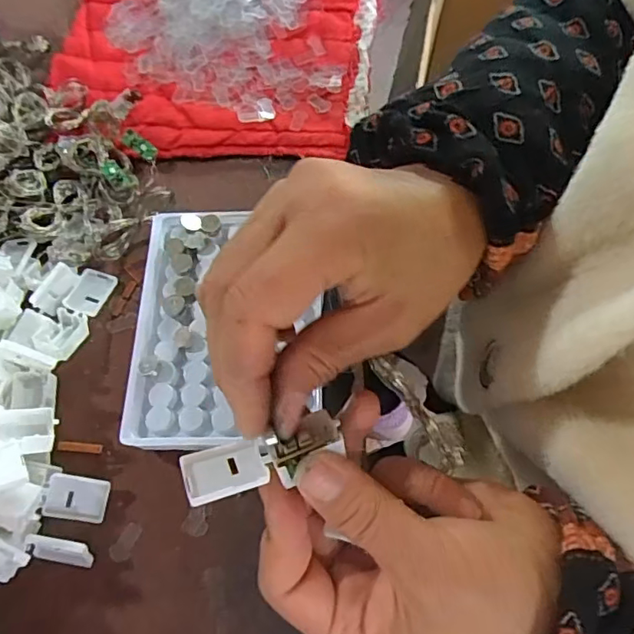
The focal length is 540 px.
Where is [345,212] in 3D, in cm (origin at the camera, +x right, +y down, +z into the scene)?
(0.8, -3.2, 16.5)

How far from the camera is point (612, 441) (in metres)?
0.21

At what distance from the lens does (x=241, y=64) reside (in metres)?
0.37

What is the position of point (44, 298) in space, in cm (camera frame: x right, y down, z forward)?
(-14.7, -1.0, 29.2)

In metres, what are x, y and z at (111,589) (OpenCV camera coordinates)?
(-0.094, 0.125, 0.249)

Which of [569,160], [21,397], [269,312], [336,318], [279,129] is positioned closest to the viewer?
[269,312]

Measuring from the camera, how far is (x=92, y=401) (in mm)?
284

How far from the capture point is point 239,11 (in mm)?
386

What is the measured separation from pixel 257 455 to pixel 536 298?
141mm

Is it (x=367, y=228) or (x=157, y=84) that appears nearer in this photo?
(x=367, y=228)

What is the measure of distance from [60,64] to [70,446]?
0.856 ft

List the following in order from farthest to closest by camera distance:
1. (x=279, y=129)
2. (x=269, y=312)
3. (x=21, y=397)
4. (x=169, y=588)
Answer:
1. (x=279, y=129)
2. (x=21, y=397)
3. (x=169, y=588)
4. (x=269, y=312)

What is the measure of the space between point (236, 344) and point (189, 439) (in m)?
0.11

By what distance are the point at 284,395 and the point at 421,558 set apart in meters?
0.07

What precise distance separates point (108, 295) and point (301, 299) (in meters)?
0.18

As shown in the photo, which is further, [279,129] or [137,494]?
[279,129]

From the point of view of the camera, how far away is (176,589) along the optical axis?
0.819ft

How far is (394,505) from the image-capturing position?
7.29 inches

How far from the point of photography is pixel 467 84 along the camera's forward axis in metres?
0.23

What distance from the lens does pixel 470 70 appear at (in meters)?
0.24

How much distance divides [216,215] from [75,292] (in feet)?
0.29

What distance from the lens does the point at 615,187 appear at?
0.19 m

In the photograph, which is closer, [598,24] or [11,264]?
[598,24]
